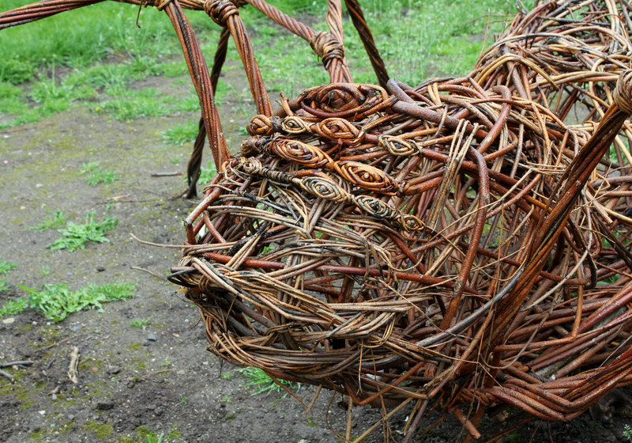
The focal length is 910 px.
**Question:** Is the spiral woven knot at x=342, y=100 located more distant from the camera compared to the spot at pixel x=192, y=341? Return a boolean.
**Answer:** False

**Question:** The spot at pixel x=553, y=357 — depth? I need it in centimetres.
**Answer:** 135.1 centimetres

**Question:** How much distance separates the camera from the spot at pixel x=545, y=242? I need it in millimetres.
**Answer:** 1178 millimetres

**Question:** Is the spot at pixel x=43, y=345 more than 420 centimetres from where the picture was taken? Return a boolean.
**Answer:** False

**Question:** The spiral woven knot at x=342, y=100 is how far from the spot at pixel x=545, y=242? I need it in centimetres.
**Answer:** 35.6 centimetres

